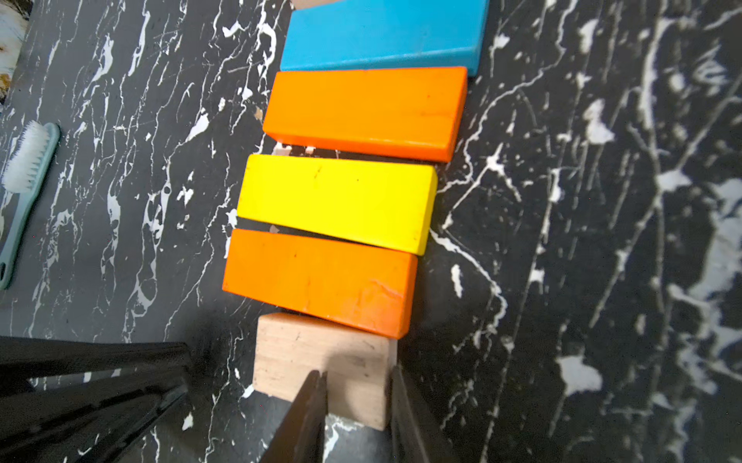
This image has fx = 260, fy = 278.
[request] camera to the wood block located at column 349, row 283 distance pls
A. 96 mm
B. 164 mm
[reply] A. 96 mm
[request] Can the hand, opened 43 mm, get around the yellow block located at column 364, row 201?
A. No
B. Yes
[reply] B. Yes
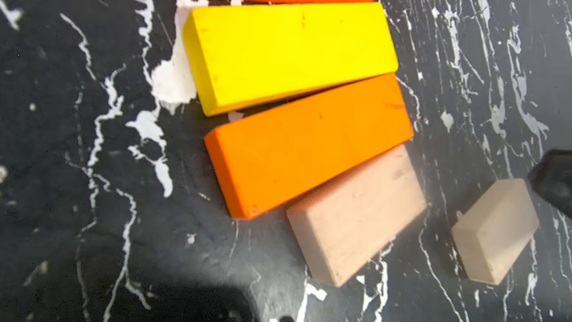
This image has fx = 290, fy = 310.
[request] camera to the smoothly painted orange block located at column 291, row 146 distance pls
A. 586 mm
B. 324 mm
C. 99 mm
D. 179 mm
[reply] C. 99 mm
[request] Can the hand, opened 61 mm, get around the narrower plain-wood block located at column 347, row 219?
A. Yes
B. No
[reply] A. Yes
